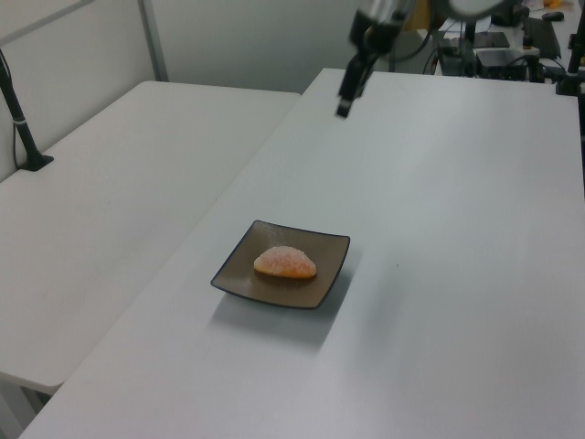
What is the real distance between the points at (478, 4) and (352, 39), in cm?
21.8
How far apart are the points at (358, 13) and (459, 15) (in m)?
0.180
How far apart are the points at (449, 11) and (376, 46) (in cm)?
14.7
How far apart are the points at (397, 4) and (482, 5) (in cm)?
13.8
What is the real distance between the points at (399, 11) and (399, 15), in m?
0.006
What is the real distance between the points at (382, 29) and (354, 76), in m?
0.080
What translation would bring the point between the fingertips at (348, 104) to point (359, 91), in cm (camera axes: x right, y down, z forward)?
2.2, -2.8, 2.6
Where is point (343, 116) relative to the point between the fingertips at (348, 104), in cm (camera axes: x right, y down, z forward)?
-1.3, 2.8, -3.8
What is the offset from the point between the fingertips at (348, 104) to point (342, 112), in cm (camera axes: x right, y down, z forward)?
-1.5, 2.2, -4.8
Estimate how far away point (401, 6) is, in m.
0.820
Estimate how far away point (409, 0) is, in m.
0.817
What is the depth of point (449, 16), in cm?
75.4
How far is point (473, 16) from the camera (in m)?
0.736
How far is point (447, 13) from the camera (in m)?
0.747
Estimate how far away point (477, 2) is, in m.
0.715
